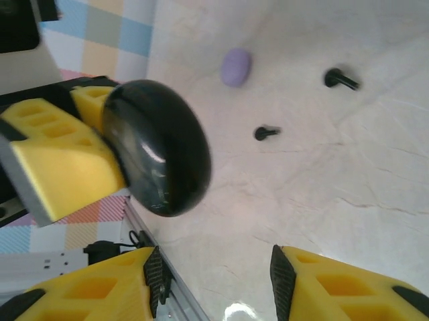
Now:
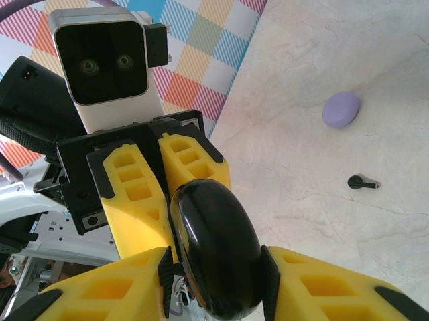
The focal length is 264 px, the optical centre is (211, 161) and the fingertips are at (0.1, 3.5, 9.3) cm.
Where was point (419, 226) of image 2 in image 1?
[317, 157]
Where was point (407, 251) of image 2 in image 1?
[312, 185]
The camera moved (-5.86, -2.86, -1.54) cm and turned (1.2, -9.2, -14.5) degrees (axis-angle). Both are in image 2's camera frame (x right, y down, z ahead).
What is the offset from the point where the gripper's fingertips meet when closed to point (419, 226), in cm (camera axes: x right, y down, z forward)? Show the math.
Same point in image 1: (317, 157)
Lens distortion: small
With the camera's turn undone = (317, 157) rotated by (-1.2, 9.2, 14.5) degrees = (366, 197)
Shift in x = 366 - 419 = -53 px
Pixels from centre = 366 - 211 = 155 px
Depth = (focal length * move right - pixels from centre * move ahead) / shift = (264 * (-5.86) - 155 * (-1.54)) / (-53) = (-1547.04 - (-238.7)) / (-53) = -1308.34 / (-53) = 24.7 cm
Right of the camera ~ 19.8 cm
Down from the camera ~ 6.2 cm
From the fingertips = (right, down, depth) - fingertips = (19.8, 6.2, 24.7) - (0.1, 3.5, 9.3) = (19.7, 2.7, 15.4) cm
If I closed now, would that point be between the fingertips? no
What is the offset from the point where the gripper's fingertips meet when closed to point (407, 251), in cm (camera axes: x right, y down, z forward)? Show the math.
Same point in image 1: (312, 185)
Lens distortion: small
With the camera's turn undone = (312, 185) rotated by (-1.2, 9.2, 14.5) degrees = (353, 225)
Shift in x = 353 - 407 = -54 px
Pixels from centre = 353 - 211 = 142 px
Depth = (focal length * move right - pixels from centre * move ahead) / shift = (264 * (-5.86) - 142 * (-1.54)) / (-54) = (-1547.04 - (-218.68)) / (-54) = -1328.36 / (-54) = 24.6 cm
Right of the camera ~ 18.5 cm
Down from the camera ~ 8.5 cm
From the fingertips = (right, down, depth) - fingertips = (18.5, 8.5, 24.6) - (0.1, 3.5, 9.3) = (18.4, 5.0, 15.3) cm
If I closed now, would that point be between the fingertips? no
